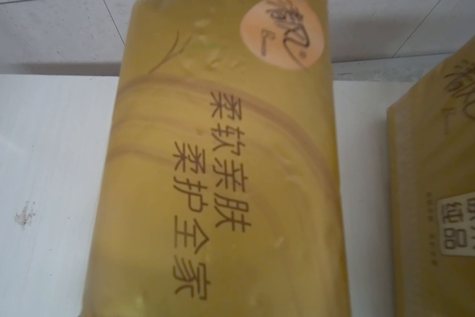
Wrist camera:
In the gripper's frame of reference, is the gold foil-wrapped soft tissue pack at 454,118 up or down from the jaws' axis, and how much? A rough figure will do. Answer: Up by 7cm
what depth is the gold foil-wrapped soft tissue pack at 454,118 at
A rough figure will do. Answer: 9cm
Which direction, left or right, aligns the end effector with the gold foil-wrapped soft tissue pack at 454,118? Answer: Right
